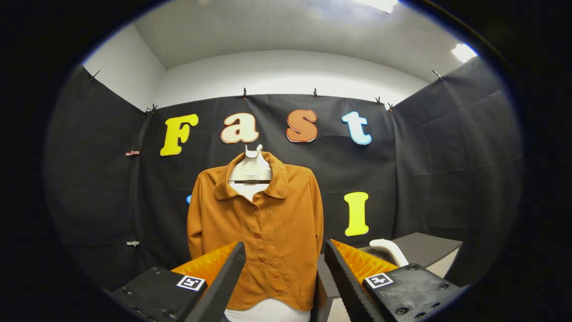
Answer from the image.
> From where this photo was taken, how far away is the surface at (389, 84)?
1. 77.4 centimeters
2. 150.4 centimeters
2.
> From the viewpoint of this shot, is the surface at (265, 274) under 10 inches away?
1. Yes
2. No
2.
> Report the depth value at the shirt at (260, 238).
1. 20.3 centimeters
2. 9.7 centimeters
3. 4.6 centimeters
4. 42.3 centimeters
4.
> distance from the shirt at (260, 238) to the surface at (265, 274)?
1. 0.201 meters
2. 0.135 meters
2.
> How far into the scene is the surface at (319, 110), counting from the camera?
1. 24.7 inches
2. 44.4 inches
2.
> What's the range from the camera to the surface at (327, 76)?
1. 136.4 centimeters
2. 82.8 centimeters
1.
